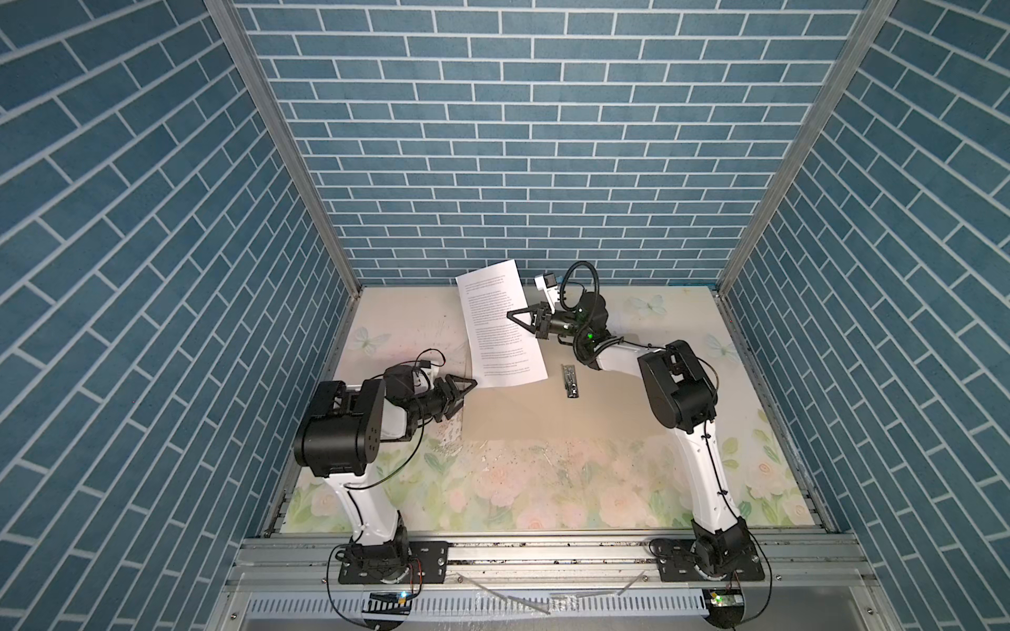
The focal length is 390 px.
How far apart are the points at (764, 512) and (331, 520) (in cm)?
90.9
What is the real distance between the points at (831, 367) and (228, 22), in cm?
139.1
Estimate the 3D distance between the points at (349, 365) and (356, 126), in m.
0.602
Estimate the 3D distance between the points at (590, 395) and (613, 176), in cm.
56.1
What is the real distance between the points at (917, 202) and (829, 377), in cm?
37.4
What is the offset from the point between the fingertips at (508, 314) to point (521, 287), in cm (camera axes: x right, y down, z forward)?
3.1, -6.1, -1.9
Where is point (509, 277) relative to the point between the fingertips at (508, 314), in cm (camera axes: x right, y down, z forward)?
0.4, -8.4, -1.8
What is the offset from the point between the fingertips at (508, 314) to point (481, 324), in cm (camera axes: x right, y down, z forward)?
-7.0, 2.4, 5.0
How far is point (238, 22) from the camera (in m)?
0.735
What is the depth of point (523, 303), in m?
0.910
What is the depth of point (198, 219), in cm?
67.2
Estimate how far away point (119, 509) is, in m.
0.539
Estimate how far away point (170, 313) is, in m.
0.619
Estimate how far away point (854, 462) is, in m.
0.785
